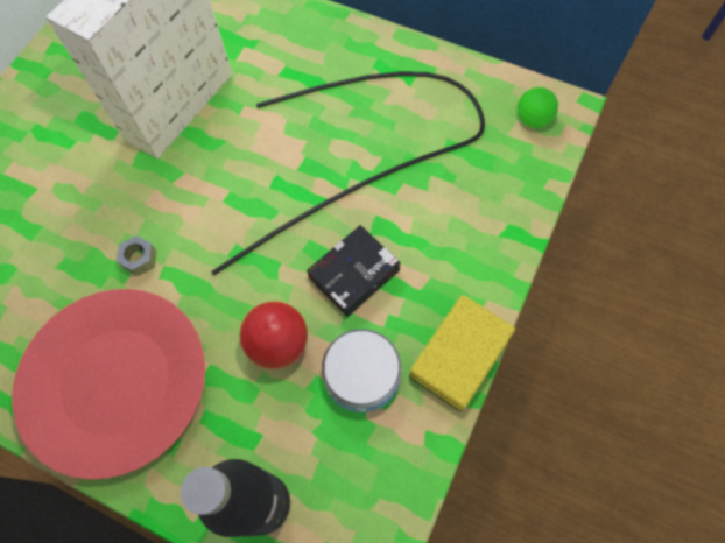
- the plate near (108, 383) depth estimate: 669 millimeters
- the point at (79, 484) distance to camera: 632 millimeters
- the sponge near (460, 353) to the ball near (273, 335) dist: 198 millimeters
- nearer item, the ball near (273, 335) vs the point at (400, 166): the ball near (273, 335)
